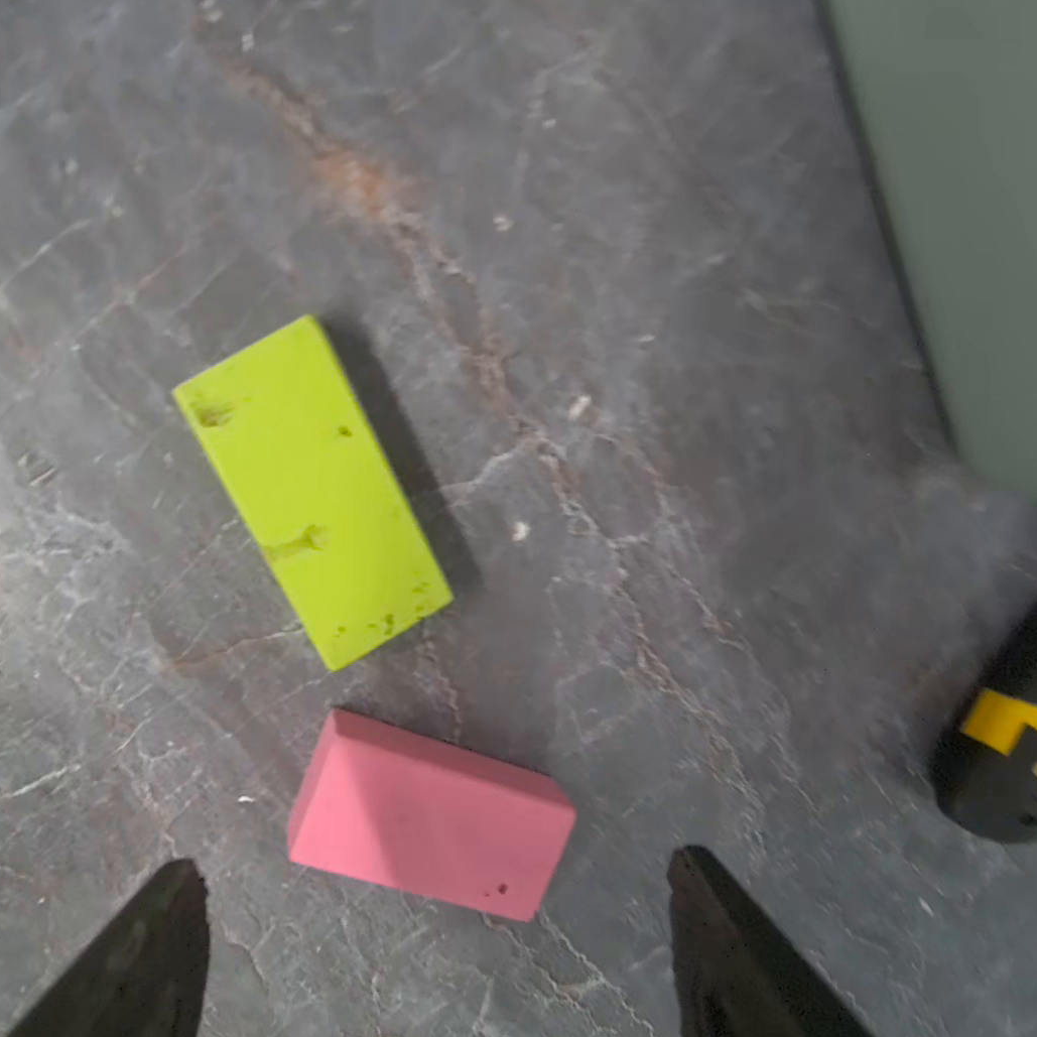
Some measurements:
The width of the lime green bar @ <273, 410> is 29 mm.
A ruler laid along the lime green bar @ <273, 410> would read about 59 mm.
Of the pink block @ <420, 817> and the lime green bar @ <273, 410>, the one sitting further away is the pink block.
The Euclidean distance from the pink block @ <420, 817> to the lime green bar @ <273, 410> measures 87 mm.
